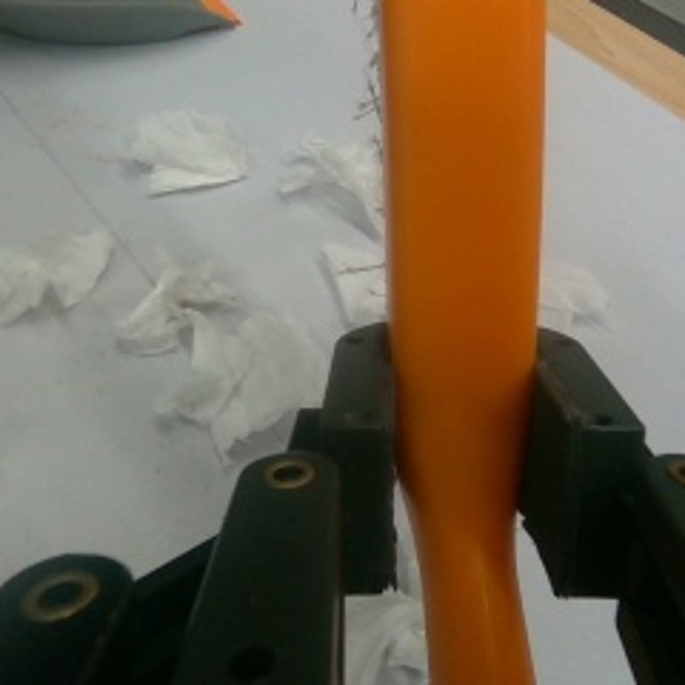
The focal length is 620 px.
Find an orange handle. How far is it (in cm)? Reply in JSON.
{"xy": [463, 47], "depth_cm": 7.9}
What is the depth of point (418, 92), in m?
0.081
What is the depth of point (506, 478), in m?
0.093
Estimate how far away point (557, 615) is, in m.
0.202
